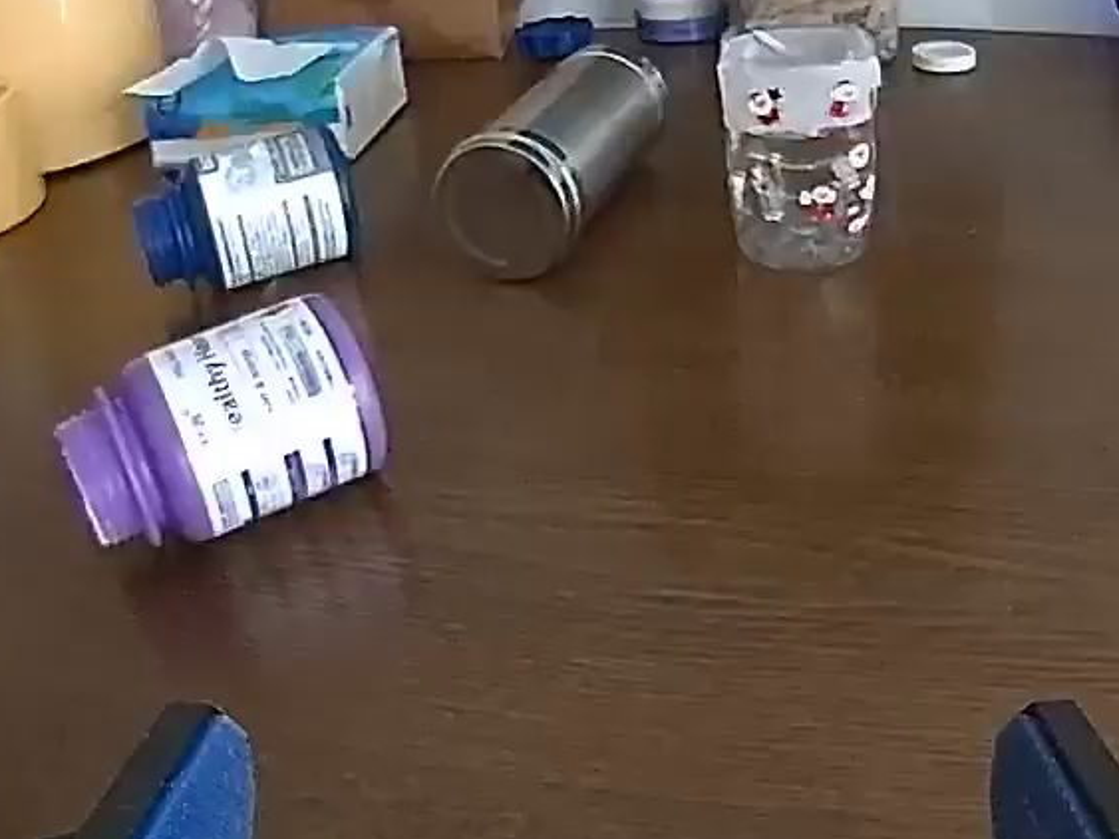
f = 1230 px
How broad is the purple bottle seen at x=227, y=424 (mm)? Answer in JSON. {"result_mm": 59}
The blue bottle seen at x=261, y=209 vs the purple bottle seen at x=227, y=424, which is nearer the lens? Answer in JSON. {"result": "purple bottle"}
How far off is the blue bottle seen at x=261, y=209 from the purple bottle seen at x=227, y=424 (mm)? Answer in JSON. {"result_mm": 183}
